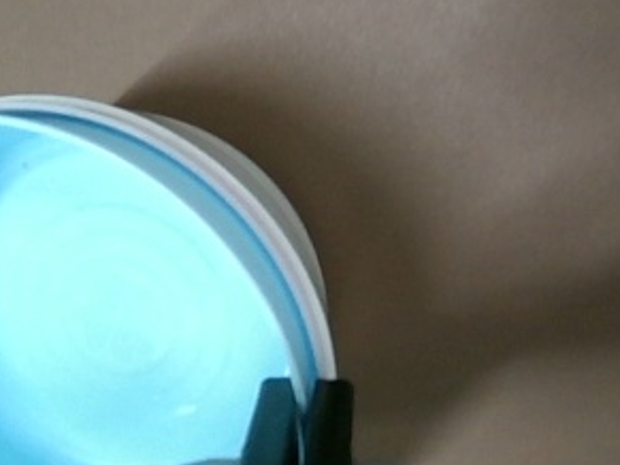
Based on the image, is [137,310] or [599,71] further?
[137,310]

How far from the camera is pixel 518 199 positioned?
0.186 meters

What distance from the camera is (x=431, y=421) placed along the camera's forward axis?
21.0cm

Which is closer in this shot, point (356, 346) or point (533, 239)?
point (533, 239)

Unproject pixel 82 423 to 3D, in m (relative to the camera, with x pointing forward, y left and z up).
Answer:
(0.217, 0.057, -0.047)

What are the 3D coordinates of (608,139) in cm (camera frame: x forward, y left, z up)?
(17.5, -6.5, 2.0)

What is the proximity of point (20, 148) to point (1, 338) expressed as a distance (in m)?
0.051

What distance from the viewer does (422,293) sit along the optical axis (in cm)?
20.1

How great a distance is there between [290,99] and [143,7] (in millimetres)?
46

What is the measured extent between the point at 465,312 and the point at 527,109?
0.051m

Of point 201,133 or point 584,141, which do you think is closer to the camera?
point 584,141

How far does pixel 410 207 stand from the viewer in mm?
196

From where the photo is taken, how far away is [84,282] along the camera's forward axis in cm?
20.7

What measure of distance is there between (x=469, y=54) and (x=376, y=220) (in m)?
0.046

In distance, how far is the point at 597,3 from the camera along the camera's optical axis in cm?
16.8

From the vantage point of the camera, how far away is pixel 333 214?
8.03 inches

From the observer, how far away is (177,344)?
0.205 metres

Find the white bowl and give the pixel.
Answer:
[237, 173]
